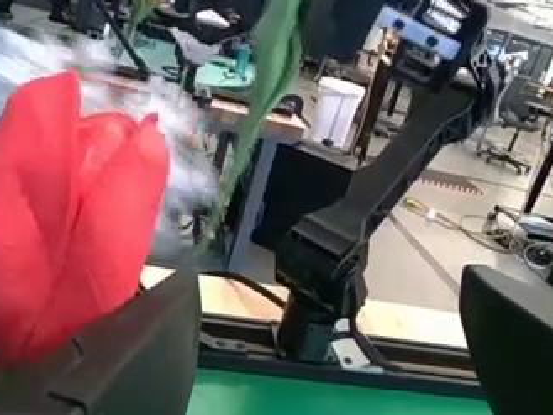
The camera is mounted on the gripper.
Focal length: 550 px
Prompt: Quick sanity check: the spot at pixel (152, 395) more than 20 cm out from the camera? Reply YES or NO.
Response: NO.

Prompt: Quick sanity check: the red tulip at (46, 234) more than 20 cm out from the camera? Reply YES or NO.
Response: NO.

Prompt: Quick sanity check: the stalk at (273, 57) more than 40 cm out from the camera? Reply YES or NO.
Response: NO.

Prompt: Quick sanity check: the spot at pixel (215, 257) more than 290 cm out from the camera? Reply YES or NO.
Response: NO.

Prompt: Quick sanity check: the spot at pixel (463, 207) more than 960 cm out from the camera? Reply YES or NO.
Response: NO.

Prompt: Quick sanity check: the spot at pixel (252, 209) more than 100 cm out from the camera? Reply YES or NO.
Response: YES.

